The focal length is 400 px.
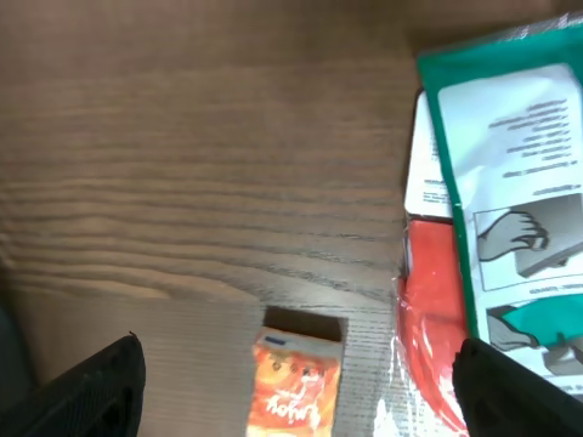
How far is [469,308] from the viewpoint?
0.193 meters

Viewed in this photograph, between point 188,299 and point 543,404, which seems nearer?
point 543,404

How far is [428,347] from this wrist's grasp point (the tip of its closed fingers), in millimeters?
137

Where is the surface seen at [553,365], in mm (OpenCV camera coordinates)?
(126, 71, 186)

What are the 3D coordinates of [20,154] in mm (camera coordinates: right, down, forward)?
(-184, -43, 268)

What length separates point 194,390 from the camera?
262 mm

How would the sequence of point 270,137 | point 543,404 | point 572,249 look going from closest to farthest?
point 543,404 < point 572,249 < point 270,137

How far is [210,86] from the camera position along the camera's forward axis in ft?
0.787

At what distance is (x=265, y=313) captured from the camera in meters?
0.248

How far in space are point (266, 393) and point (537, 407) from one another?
0.188 metres

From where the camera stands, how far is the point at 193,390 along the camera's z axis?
0.262 m

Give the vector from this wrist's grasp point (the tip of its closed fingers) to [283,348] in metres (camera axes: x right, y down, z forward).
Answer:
(-0.005, 0.042, 0.134)

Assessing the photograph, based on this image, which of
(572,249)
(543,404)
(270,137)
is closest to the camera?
(543,404)

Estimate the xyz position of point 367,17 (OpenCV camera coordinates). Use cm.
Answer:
(4.3, -11.3, 21.9)

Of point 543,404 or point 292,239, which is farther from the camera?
point 292,239

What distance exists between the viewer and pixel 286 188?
0.780 feet

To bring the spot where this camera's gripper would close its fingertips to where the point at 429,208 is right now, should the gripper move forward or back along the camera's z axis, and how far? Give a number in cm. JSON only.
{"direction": "forward", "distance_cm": 10.7}

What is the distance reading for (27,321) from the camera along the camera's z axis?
0.281 m

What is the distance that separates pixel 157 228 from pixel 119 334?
79mm

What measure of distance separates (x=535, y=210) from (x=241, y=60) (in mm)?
179

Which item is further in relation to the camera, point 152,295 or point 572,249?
point 152,295

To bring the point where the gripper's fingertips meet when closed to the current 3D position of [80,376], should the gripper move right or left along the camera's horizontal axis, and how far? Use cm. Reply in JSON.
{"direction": "left", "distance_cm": 3.9}

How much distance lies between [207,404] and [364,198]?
17.0 centimetres

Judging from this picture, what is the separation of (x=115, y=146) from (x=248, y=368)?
0.546ft

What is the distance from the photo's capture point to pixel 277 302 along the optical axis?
24.6cm

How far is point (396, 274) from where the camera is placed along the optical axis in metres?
0.229

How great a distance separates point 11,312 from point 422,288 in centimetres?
28.1
